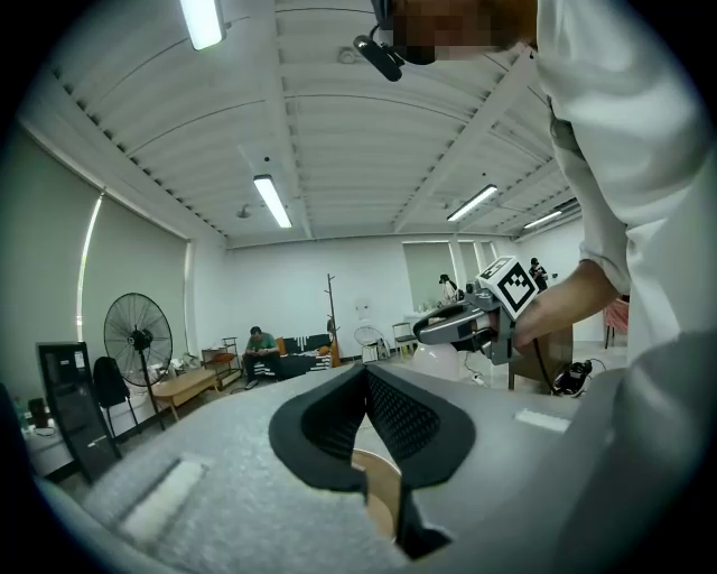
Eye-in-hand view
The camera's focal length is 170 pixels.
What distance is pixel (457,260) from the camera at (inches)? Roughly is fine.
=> 174 inches
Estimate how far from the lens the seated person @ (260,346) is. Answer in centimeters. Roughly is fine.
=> 258 centimeters
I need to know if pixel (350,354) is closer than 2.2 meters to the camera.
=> nope
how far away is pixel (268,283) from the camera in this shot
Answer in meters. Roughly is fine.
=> 3.39 meters
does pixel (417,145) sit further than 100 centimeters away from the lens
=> yep
